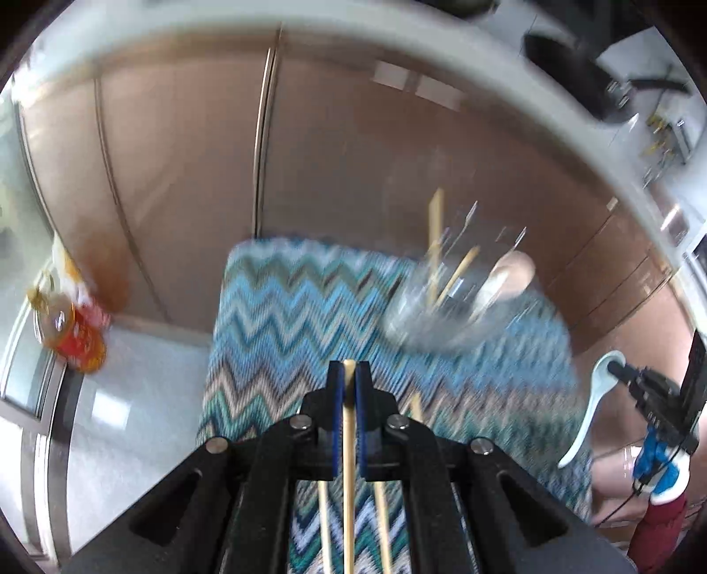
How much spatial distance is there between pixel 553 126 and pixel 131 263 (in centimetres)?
74.0

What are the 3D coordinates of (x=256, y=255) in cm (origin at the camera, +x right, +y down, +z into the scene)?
(-12.7, -5.7, 35.4)

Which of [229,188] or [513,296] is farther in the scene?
[229,188]

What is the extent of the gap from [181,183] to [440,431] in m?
0.461

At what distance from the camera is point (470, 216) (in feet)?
1.149

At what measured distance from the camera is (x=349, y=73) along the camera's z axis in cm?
20.4

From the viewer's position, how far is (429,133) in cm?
25.5

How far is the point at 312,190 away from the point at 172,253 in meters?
0.286

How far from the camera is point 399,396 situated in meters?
0.292

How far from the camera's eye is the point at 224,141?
259 millimetres

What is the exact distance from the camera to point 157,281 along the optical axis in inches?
18.49

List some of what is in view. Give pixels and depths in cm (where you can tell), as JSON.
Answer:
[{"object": "wooden chopstick", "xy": [348, 464]}, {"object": "zigzag cloth", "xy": [287, 318], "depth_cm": 31.2}, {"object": "wire utensil holder", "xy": [442, 305]}, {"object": "oil bottle", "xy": [71, 331]}]

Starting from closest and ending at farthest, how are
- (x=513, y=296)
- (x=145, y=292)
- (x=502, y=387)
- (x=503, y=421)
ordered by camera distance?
(x=513, y=296)
(x=503, y=421)
(x=502, y=387)
(x=145, y=292)

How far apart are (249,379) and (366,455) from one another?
0.712 feet

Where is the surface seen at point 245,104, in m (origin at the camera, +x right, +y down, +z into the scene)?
(-0.114, -0.210, 0.225)

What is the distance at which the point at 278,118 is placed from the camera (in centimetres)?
24.3

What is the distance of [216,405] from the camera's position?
228 mm

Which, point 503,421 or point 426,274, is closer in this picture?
point 426,274
